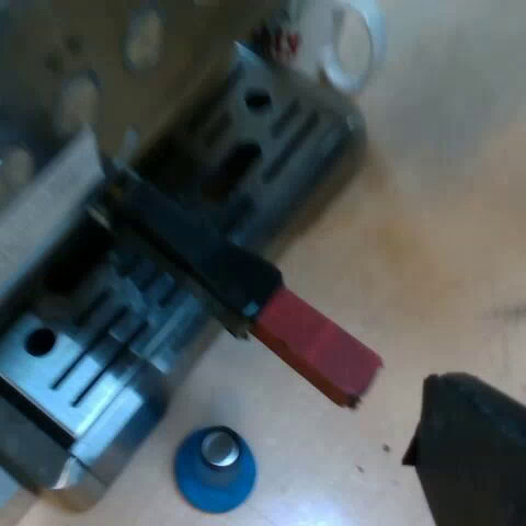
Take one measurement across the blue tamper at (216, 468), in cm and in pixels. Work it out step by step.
Physical size ≈ 4.9 cm
Opposite edges: (176, 481), (254, 458)
Size in pixels = √((254 - 176)² + (481 - 458)²) = 81 px
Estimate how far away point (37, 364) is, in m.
0.386
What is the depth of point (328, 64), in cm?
50.8
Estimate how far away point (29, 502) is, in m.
0.397
